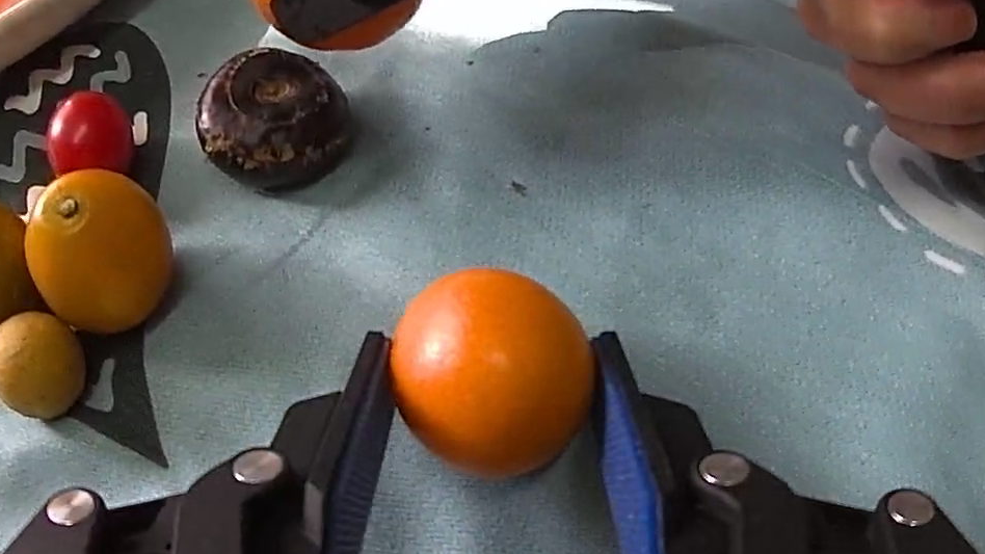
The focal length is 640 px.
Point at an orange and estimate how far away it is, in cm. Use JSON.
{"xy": [490, 358], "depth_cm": 9.6}
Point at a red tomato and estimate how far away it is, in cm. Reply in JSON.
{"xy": [86, 132], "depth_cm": 15.0}
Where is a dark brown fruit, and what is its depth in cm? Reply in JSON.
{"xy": [271, 123], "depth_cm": 15.7}
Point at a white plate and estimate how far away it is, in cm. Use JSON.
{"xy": [23, 20], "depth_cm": 16.5}
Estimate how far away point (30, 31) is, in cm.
17.2
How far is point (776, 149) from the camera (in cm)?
17.3
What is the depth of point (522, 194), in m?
0.167
